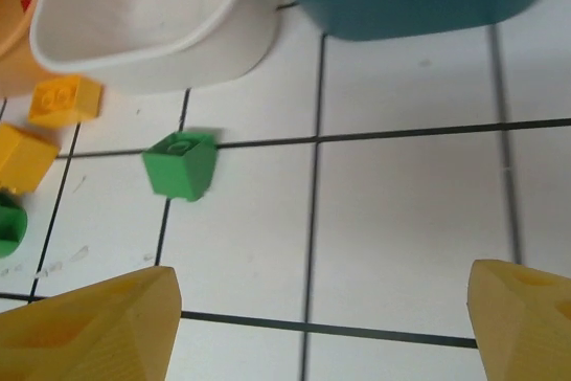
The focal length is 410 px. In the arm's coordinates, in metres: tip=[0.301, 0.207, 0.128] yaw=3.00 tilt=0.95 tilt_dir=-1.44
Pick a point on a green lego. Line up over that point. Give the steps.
Green lego: at (179, 161)
Spot straight below the gripper: (410, 305)
Error right in the picture ~ -0.115 m
Error up in the picture ~ 0.077 m
Picture right, in the arm's axes = (cos(yaw), sin(yaw)) = (cos(3.00), sin(3.00)) = (-0.990, 0.141)
Picture up, in the arm's axes = (-sin(yaw), cos(yaw)) = (-0.141, -0.990)
Move = error right * picture right + error up * picture up = -0.115 * (-0.990, 0.141) + 0.077 * (-0.141, -0.990) = (0.103, -0.092) m
Goal = tip + move = (0.301, 0.207) + (0.103, -0.092) = (0.404, 0.115) m
Distance to move = sqrt(0.103**2 + (-0.092)**2) = 0.138 m
Lined up to begin with (within 0.02 m)? 0.138 >= 0.02, so no
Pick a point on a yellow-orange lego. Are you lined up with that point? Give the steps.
Yellow-orange lego: at (67, 101)
Spot straight below the gripper: (410, 305)
Error right in the picture ~ -0.228 m
Error up in the picture ~ 0.142 m
Picture right, in the arm's axes = (cos(yaw), sin(yaw)) = (cos(3.00), sin(3.00)) = (-0.990, 0.141)
Picture up, in the arm's axes = (-sin(yaw), cos(yaw)) = (-0.141, -0.990)
Move = error right * picture right + error up * picture up = -0.228 * (-0.990, 0.141) + 0.142 * (-0.141, -0.990) = (0.206, -0.173) m
Goal = tip + move = (0.301, 0.207) + (0.206, -0.173) = (0.507, 0.034) m
Distance to move = sqrt(0.206**2 + (-0.173)**2) = 0.269 m
Lined up (within 0.02 m)? 0.269 >= 0.02, so no
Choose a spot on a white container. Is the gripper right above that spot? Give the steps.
White container: at (143, 12)
Spot straight below the gripper: (410, 305)
Error right in the picture ~ -0.187 m
Error up in the picture ~ 0.223 m
Picture right, in the arm's axes = (cos(yaw), sin(yaw)) = (cos(3.00), sin(3.00)) = (-0.990, 0.141)
Picture up, in the arm's axes = (-sin(yaw), cos(yaw)) = (-0.141, -0.990)
Move = error right * picture right + error up * picture up = -0.187 * (-0.990, 0.141) + 0.223 * (-0.141, -0.990) = (0.154, -0.247) m
Goal = tip + move = (0.301, 0.207) + (0.154, -0.247) = (0.455, -0.040) m
Distance to move = sqrt(0.154**2 + (-0.247)**2) = 0.291 m
Lined up (within 0.02 m)? 0.291 >= 0.02, so no
